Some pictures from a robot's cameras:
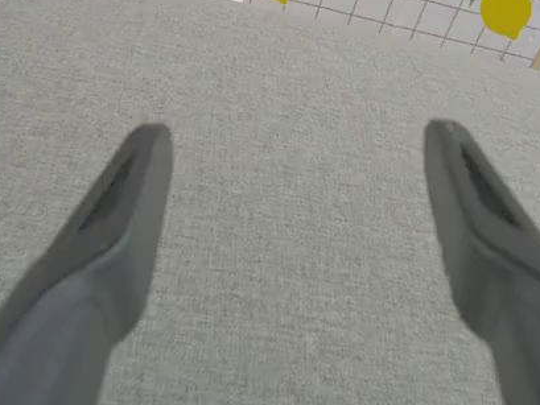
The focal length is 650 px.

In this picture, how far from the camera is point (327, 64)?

33.4 cm.

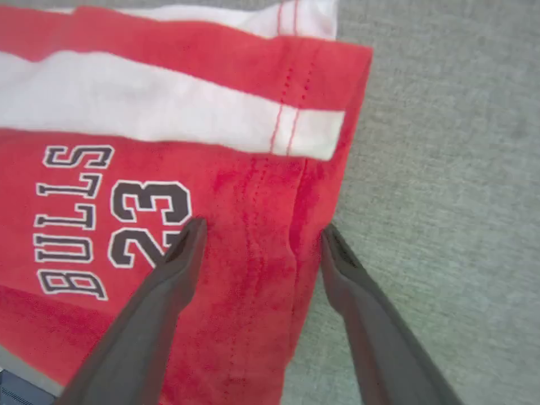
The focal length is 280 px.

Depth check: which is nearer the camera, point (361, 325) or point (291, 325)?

Point (361, 325).

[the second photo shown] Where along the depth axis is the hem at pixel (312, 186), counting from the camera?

10.0 cm.

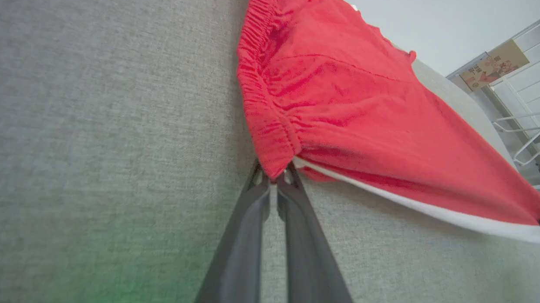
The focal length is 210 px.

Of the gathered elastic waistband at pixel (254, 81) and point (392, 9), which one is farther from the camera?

Point (392, 9).

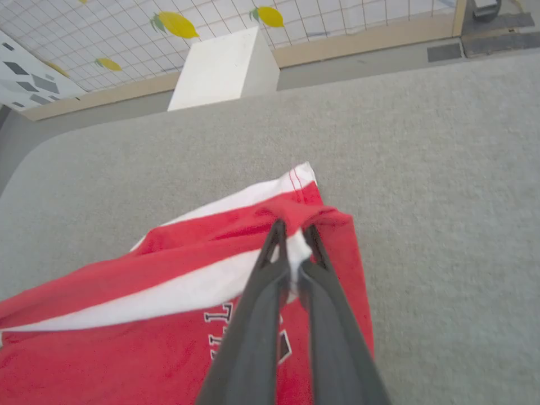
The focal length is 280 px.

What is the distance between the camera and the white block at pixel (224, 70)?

64.0 cm.

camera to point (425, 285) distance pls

15.0 cm.

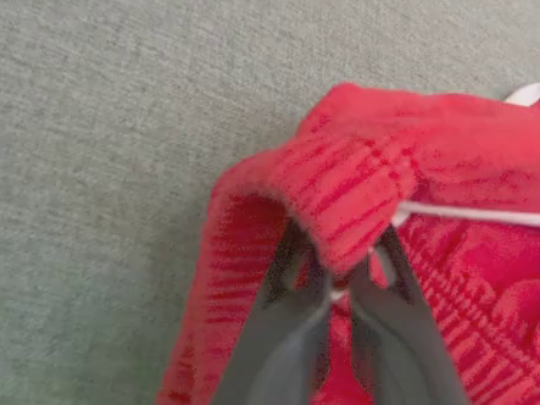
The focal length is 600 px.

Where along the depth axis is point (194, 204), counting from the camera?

13.4 cm.

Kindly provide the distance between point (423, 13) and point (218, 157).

11.0 cm.

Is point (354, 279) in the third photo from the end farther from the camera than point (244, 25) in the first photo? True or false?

False.

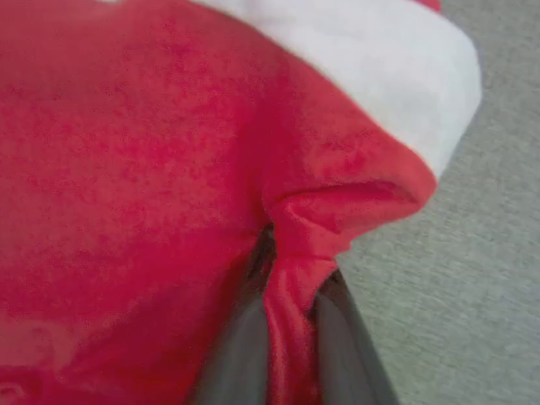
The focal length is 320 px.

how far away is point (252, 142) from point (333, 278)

4.8 cm.

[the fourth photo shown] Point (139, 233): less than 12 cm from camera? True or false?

False.

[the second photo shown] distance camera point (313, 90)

9.3 cm.

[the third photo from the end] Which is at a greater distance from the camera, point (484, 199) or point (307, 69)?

Point (307, 69).

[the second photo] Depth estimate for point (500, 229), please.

9.2 cm.

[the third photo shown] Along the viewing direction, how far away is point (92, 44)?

9.9 cm.

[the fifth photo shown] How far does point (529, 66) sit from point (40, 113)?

19.5 cm.

